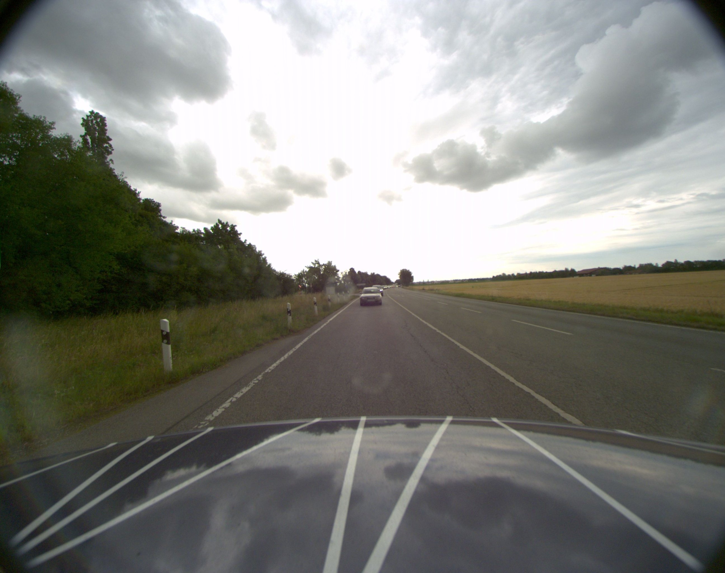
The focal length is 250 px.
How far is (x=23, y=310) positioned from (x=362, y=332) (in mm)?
13051

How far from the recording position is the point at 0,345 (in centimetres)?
751

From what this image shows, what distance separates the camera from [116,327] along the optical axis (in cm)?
951

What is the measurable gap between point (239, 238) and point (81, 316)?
27.4m

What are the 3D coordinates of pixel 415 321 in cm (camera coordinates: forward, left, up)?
(1135, -229, -144)

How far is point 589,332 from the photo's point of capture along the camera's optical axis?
26.2 feet

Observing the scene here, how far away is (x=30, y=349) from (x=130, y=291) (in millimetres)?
11106

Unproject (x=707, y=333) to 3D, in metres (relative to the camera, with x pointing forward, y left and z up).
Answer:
(7.37, -9.95, -1.29)

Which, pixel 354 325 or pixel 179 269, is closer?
pixel 354 325

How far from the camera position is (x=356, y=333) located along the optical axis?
9.03 metres

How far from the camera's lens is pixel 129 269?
15.7 meters

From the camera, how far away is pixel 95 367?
221 inches

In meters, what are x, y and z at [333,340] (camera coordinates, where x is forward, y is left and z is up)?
(7.95, 0.96, -1.61)

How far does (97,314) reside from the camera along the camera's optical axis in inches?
583

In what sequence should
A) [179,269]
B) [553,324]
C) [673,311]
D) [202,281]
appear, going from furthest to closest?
[202,281] → [179,269] → [673,311] → [553,324]

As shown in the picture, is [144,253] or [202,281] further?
[202,281]

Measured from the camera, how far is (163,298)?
1658 cm

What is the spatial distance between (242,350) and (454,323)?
791 cm

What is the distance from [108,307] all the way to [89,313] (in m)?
1.01

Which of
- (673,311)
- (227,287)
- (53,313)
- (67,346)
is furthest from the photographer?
(227,287)

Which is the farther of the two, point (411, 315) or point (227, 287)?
point (227, 287)

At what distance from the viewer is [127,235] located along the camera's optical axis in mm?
11856

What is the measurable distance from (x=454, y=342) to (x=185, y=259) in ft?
63.2
